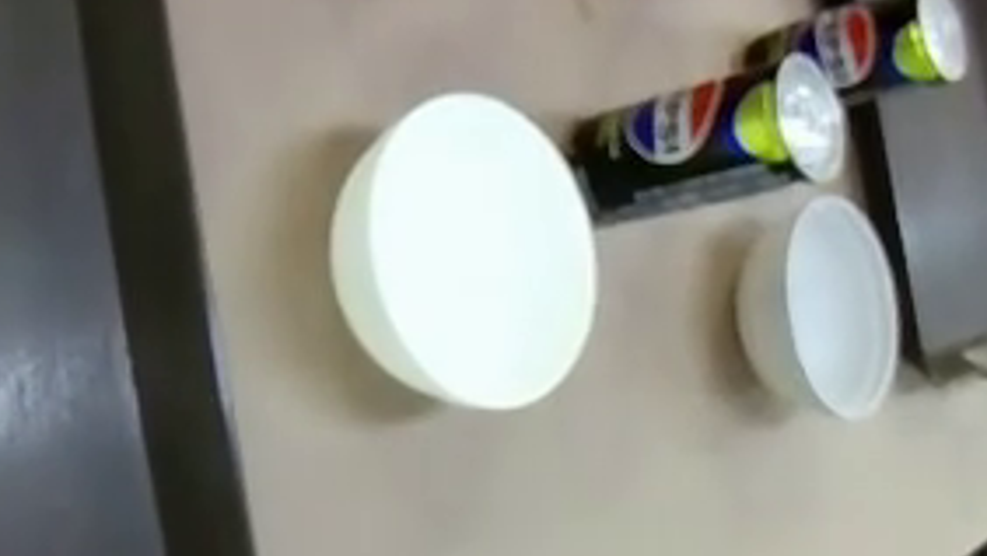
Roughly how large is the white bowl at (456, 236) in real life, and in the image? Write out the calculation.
Physical size ~ 11.2 cm
Edge pixels: (465, 96), (465, 403)
Size in the image = 403 - 96 = 307 px
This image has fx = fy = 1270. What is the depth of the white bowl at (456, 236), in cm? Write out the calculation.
Depth = focal length * physical size / size in the image = 1270 * 11.2 / 307 = 46.3 cm
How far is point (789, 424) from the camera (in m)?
0.664
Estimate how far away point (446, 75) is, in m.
0.515
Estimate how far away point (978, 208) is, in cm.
88.8
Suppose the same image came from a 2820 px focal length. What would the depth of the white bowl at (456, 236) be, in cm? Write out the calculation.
Depth = focal length * physical size / size in the image = 2820 * 11.2 / 307 = 102.9 cm
